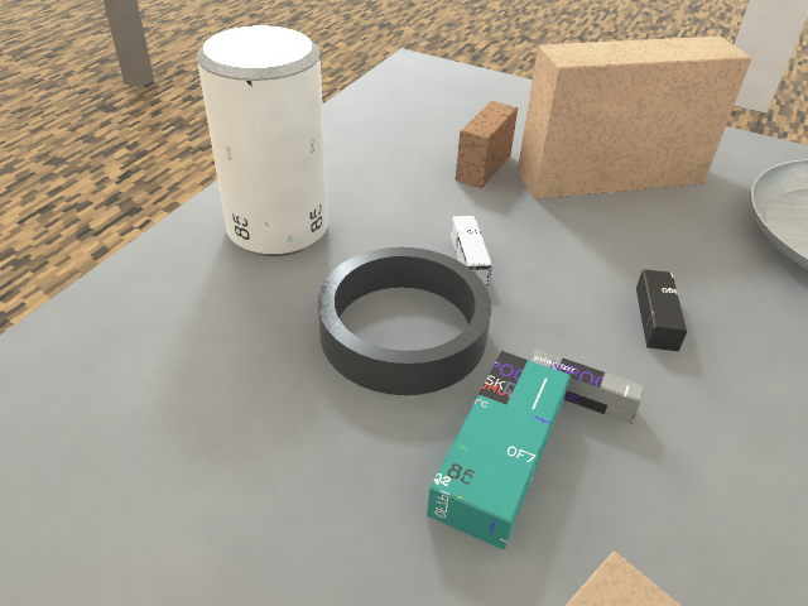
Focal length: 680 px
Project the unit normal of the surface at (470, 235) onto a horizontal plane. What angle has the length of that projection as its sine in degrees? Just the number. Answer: 0
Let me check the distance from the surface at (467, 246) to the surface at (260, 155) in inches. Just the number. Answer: 5.2
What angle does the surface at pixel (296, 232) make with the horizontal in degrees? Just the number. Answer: 90
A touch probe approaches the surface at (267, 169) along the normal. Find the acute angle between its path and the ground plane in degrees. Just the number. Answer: 0
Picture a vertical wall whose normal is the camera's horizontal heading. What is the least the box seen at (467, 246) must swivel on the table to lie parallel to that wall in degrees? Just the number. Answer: 82
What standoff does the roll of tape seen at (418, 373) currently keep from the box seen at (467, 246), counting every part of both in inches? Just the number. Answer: 0.3
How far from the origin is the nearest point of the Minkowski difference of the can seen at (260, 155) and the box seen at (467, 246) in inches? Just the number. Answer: 3.2
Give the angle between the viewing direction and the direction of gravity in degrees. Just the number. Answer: 48
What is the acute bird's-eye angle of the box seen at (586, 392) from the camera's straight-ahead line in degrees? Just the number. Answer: 66
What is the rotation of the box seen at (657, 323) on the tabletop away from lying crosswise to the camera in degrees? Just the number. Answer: 82
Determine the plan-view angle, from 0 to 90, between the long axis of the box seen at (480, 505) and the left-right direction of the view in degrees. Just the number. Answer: 64
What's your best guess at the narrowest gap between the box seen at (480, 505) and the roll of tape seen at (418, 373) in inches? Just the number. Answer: 0.5
